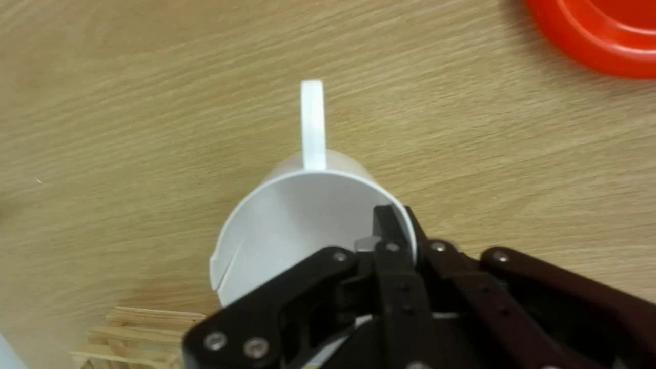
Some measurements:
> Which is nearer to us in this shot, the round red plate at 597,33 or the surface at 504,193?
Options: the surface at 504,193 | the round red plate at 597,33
the round red plate at 597,33
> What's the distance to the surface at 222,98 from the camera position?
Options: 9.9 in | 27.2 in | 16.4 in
9.9 in
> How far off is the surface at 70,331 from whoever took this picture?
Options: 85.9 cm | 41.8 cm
41.8 cm
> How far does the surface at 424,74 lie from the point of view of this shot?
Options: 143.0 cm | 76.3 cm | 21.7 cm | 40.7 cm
21.7 cm
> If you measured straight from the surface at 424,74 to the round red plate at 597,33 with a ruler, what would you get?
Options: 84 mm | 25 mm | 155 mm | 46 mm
84 mm
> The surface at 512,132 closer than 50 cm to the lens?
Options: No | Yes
Yes
